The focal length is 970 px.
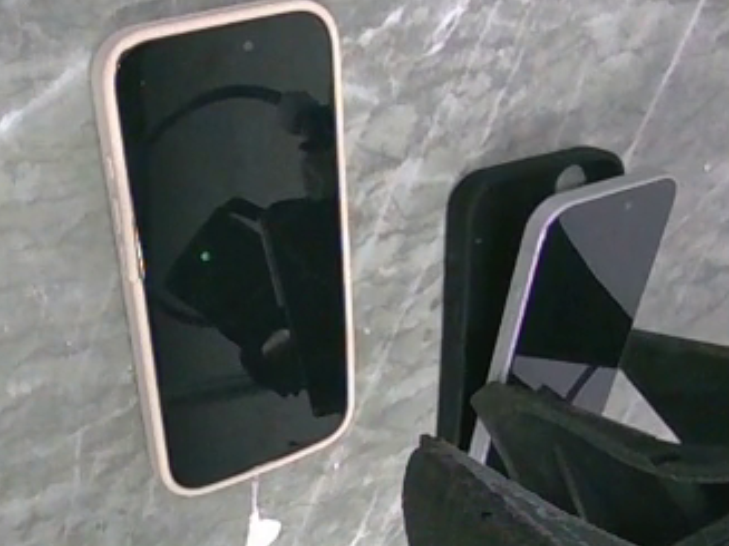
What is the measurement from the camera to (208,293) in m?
0.291

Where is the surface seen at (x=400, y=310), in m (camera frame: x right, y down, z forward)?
(0.011, 0.014, 0.358)

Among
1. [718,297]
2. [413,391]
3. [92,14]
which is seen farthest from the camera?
[718,297]

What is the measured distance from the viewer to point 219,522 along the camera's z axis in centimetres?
33.9

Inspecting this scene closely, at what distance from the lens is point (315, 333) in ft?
1.054

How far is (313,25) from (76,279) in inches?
3.98

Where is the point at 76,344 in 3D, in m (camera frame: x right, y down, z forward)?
(-0.087, 0.021, 0.283)

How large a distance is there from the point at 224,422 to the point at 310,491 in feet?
0.213

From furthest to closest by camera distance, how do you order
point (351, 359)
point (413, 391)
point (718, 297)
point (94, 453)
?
point (718, 297) > point (413, 391) > point (351, 359) > point (94, 453)

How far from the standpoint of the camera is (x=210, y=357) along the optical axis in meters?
0.299

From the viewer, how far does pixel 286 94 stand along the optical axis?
0.287m

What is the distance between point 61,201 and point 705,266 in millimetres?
302

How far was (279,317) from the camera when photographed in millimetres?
310

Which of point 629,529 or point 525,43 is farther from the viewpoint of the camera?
point 525,43

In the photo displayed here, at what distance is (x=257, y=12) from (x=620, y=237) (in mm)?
181

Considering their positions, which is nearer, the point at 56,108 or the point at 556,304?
the point at 56,108

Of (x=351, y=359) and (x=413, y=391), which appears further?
(x=413, y=391)

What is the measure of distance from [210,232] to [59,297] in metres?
0.049

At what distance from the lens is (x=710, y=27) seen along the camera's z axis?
0.408 metres

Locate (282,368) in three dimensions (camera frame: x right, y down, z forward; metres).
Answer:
(-0.028, 0.032, 0.318)

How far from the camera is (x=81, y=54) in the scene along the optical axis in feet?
0.844

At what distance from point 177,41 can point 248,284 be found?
0.078 meters

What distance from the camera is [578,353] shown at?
1.311 ft
